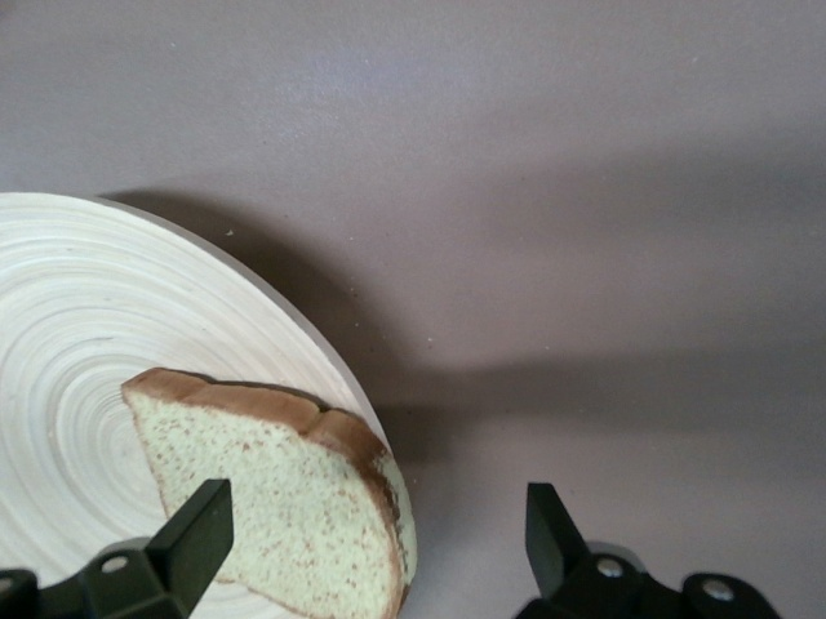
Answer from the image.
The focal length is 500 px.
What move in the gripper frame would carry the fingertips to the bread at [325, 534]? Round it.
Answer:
0.03m to the left / 0.04m down / 0.05m forward
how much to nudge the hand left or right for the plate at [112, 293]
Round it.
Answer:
0.13m to the left
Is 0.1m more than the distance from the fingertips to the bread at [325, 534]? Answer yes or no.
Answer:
Yes
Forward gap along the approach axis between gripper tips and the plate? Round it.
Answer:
~0.08m
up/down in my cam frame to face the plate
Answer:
Up
